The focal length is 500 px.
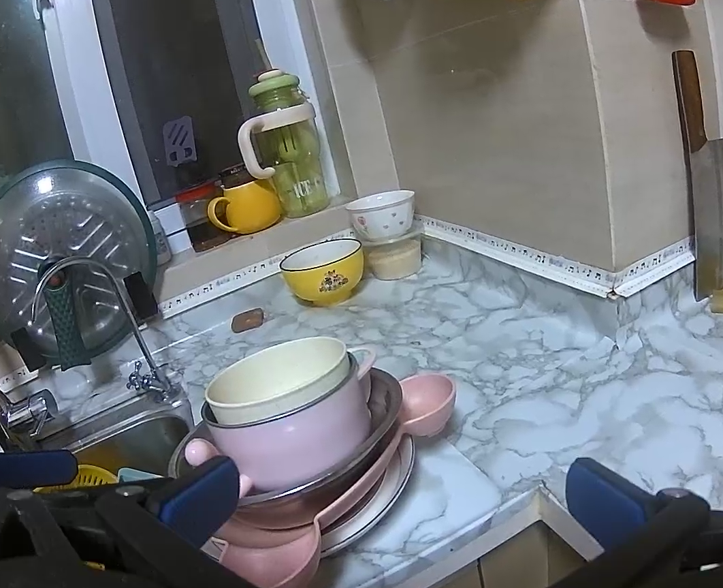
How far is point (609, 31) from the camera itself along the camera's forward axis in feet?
1.308

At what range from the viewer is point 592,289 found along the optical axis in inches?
19.64

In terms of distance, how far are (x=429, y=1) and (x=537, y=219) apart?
323 mm

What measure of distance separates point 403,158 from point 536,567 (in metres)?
0.658

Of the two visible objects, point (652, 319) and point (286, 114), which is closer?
point (652, 319)

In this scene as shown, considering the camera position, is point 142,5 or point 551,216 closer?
point 551,216

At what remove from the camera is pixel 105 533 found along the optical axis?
0.074m

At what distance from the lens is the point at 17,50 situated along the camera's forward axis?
2.290ft

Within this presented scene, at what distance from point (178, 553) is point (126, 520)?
15 mm

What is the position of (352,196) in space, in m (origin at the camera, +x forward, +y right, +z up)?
(0.892, -0.018, 0.172)

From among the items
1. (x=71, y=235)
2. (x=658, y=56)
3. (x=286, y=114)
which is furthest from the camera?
(x=286, y=114)

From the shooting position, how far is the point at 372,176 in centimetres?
86.4

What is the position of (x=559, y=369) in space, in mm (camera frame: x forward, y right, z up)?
(479, 197, -74)

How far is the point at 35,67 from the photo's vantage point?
72.2 cm

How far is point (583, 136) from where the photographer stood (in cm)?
45.1

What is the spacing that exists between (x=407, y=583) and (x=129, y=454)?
484 mm

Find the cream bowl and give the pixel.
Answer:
(279,379)

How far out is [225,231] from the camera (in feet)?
2.688
